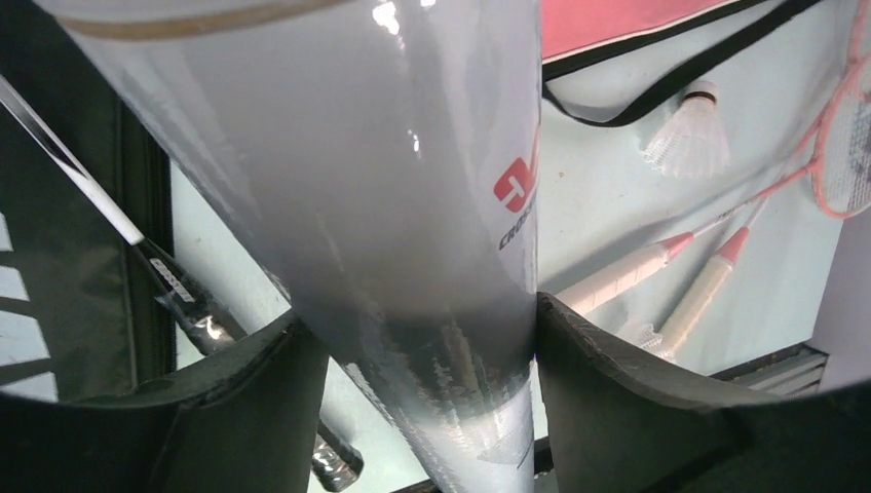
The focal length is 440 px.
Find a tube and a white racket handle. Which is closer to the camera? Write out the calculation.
Tube: pixel (340, 113), depth ≈ 6.1 cm
White racket handle: pixel (681, 323), depth ≈ 44.3 cm
Depths: 6.1 < 44.3
Closer: tube
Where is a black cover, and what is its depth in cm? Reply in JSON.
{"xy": [107, 334], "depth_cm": 22.4}
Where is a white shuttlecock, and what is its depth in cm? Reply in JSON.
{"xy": [687, 148], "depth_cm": 39.6}
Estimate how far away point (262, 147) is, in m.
0.064
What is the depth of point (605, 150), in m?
0.363
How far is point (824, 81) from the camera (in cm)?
49.3
